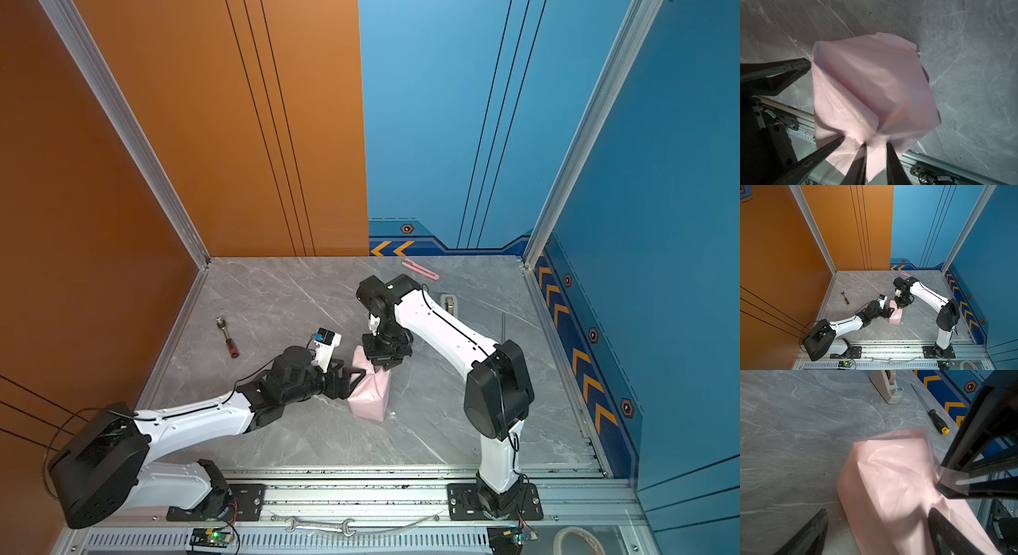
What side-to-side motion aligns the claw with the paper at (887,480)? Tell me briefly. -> About 0.8 centimetres right, I think.
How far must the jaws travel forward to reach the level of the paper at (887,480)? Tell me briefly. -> About 1.3 centimetres.
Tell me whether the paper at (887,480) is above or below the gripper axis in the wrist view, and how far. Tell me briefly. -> 2.2 centimetres up relative to the gripper axis.
